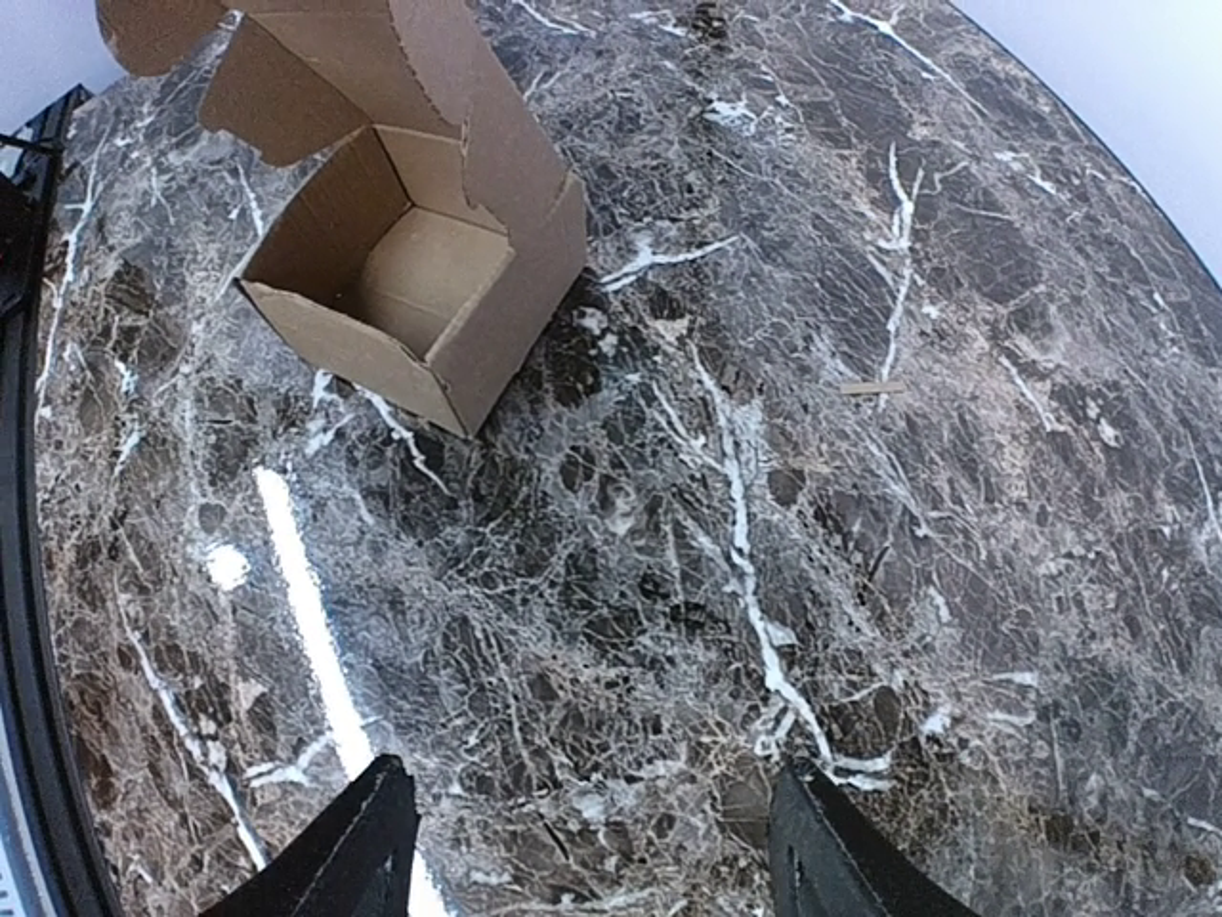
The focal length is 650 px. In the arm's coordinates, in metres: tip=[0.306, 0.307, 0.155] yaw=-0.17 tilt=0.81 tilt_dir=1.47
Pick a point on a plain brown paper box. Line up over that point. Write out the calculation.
Plain brown paper box: at (413, 272)
Where the gripper would land: (623, 736)
Gap right in the image ~ -0.099 m
Gap up in the image ~ 0.208 m
Image right, in the arm's axes = (cos(yaw), sin(yaw)) = (cos(-0.17), sin(-0.17)) = (0.986, -0.169)
Image up, in the arm's axes = (-sin(yaw), cos(yaw)) = (0.169, 0.986)
Move = gap right * image right + gap up * image up = -0.099 * (0.986, -0.169) + 0.208 * (0.169, 0.986) = (-0.062, 0.222) m
Goal = tip + move = (0.306, 0.307) + (-0.062, 0.222) = (0.244, 0.529) m
Length of the move = sqrt((-0.062)**2 + 0.222**2) = 0.230 m
Already lined up (within 0.02 m)? 0.230 >= 0.02, so no
